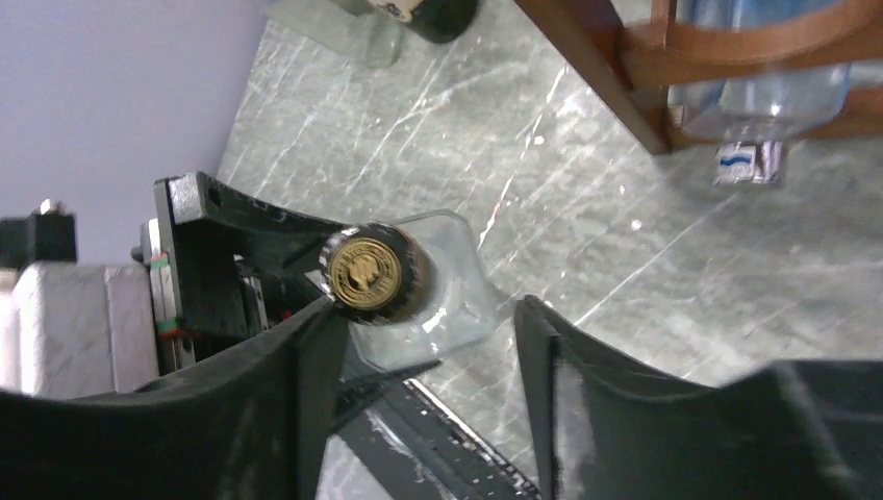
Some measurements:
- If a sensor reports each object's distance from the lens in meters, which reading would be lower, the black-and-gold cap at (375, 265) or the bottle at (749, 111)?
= the black-and-gold cap
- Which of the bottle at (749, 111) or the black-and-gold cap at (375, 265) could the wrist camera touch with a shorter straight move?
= the black-and-gold cap
